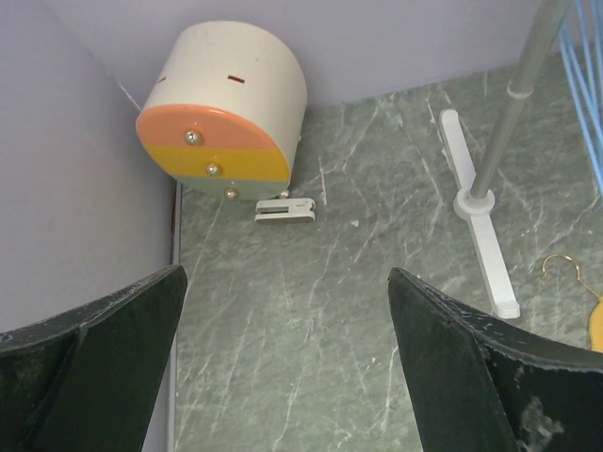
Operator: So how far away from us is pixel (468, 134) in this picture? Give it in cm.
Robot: 66.2 cm.
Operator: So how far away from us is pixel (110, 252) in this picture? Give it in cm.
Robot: 54.0 cm.
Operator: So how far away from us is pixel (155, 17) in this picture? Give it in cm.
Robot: 55.1 cm.
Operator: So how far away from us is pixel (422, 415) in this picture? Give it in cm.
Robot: 11.6 cm.
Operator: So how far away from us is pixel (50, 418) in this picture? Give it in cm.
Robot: 7.3 cm.
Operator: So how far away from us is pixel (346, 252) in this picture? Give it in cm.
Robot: 61.5 cm.
